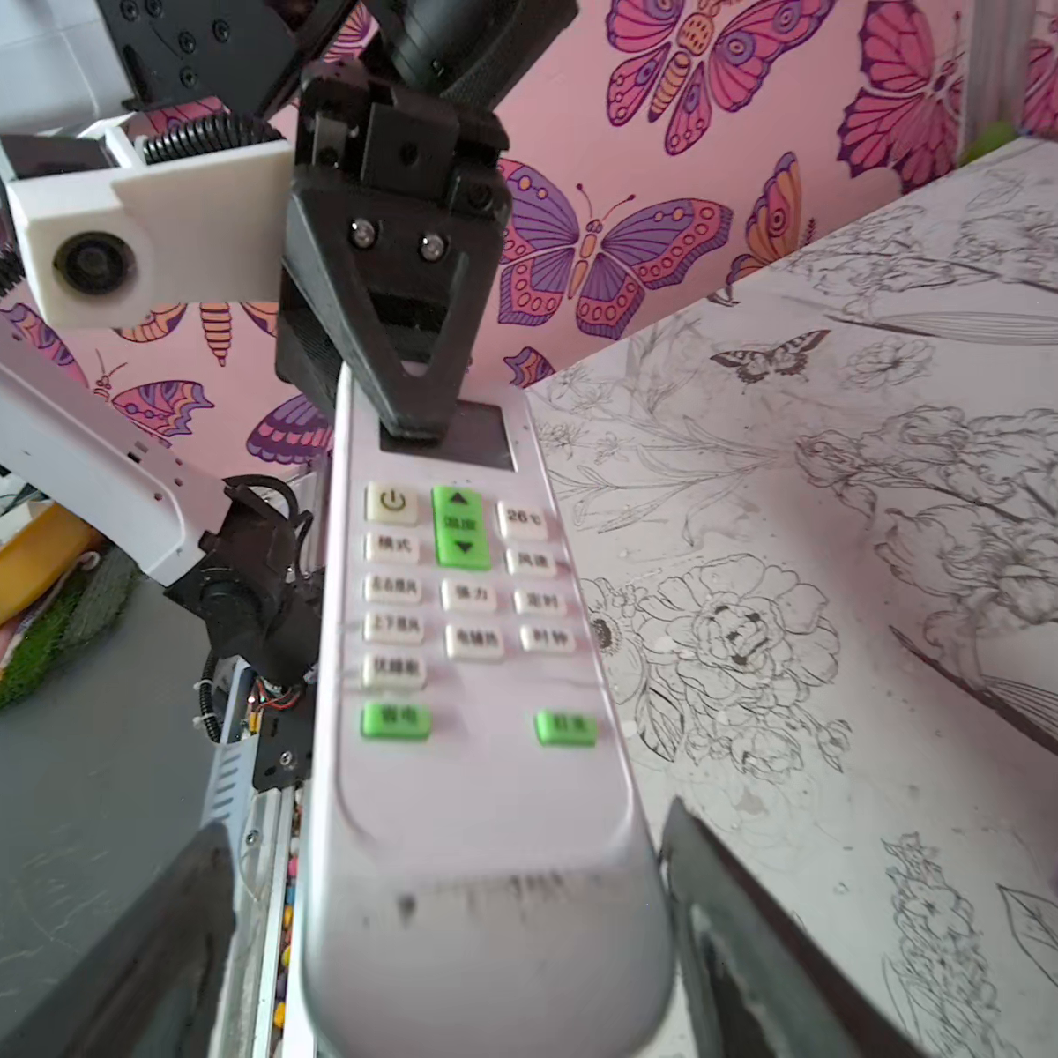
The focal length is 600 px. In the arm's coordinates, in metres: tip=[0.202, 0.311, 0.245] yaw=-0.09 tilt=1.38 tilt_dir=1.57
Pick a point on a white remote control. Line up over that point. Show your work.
White remote control: pixel (488, 931)
Spot straight below the gripper: (439, 855)
Error right in the picture ≈ 0.009 m
Error up in the picture ≈ -0.013 m
Picture right, in the arm's axes = (cos(yaw), sin(yaw)) = (cos(-0.09), sin(-0.09)) = (0.996, -0.090)
Picture up, in the arm's axes = (-sin(yaw), cos(yaw)) = (0.090, 0.996)
Move = error right × picture right + error up × picture up = 0.009 × (0.996, -0.090) + (-0.013) × (0.090, 0.996) = (0.008, -0.014) m
New position = tip + move = (0.202, 0.311) + (0.008, -0.014) = (0.210, 0.297) m
Distance to move = √(0.008² + (-0.014)²) = 0.016 m
Lined up before the move (within 0.02 m)? 0.016 < 0.02, so yes
